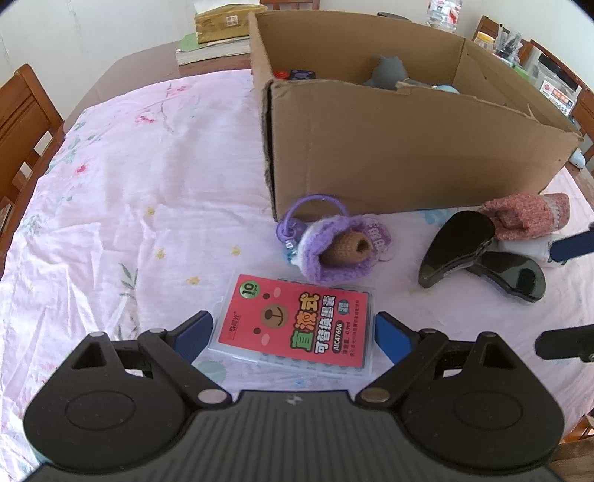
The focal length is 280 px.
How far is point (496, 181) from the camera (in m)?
0.174
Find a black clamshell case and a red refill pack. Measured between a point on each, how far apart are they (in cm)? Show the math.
Black clamshell case: pixel (476, 252), depth ≈ 16.1 cm
Red refill pack: pixel (297, 321), depth ≈ 14.0 cm
Gap across the image ≈ 12.9 cm
Depth gap = 16.1 - 14.0 = 2.1 cm
Total distance = sqrt(gap across the image^2 + depth gap^2) = sqrt(12.9^2 + 2.1^2) = 13.1 cm
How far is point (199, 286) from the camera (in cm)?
16.7
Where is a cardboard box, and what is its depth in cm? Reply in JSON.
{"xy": [408, 148], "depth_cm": 14.0}
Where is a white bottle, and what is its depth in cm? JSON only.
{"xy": [527, 248], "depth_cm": 17.0}
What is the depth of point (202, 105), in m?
0.272
